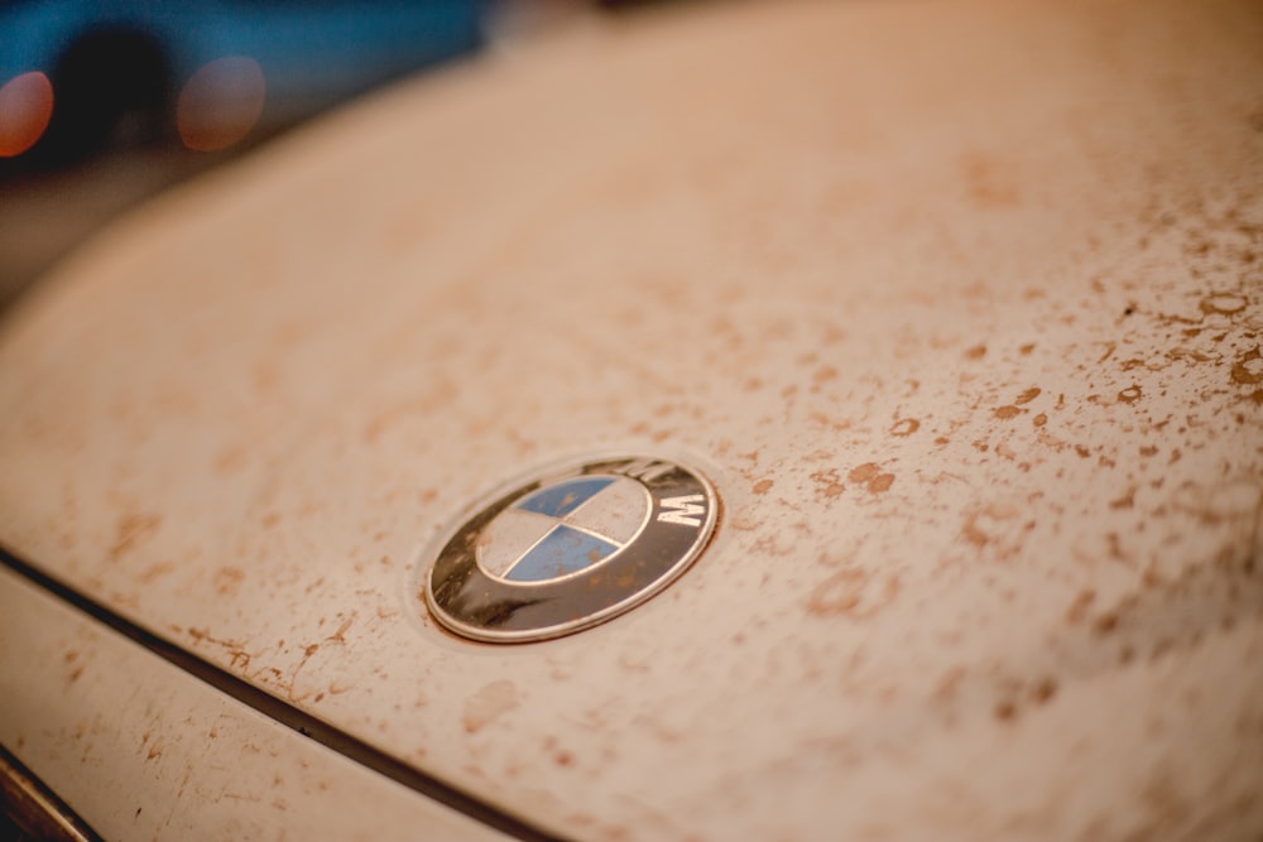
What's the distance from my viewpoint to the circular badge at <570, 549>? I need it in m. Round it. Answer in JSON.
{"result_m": 0.23}
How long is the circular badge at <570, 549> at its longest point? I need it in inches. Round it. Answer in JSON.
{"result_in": 3}
